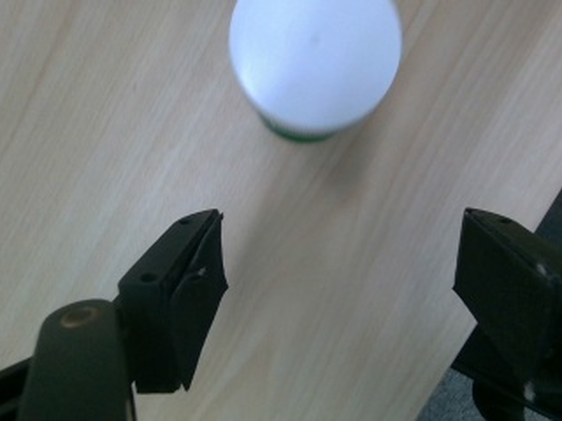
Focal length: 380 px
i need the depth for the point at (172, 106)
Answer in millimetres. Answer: I'd say 143 millimetres.
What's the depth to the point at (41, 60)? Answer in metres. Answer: Looks like 0.140 metres.
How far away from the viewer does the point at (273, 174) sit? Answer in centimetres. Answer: Approximately 14.6 centimetres.
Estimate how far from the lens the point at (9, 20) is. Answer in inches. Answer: The depth is 5.5 inches.
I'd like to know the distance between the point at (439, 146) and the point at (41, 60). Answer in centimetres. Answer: Approximately 15.0 centimetres.
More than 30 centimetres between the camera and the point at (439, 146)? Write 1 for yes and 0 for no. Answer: 0
